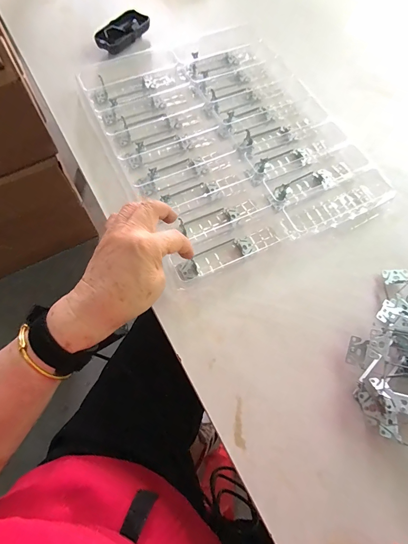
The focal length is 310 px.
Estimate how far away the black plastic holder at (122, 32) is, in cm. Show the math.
Edges: (101, 49), (146, 15)
Physical span ≈ 10.4 cm
Span in the image = sqrt((146 - 101)^2 + (49 - 15)^2) = 56 px
Distance = focal length * physical span / span in the image = 310 * 10.4 / 56 = 57.6 cm
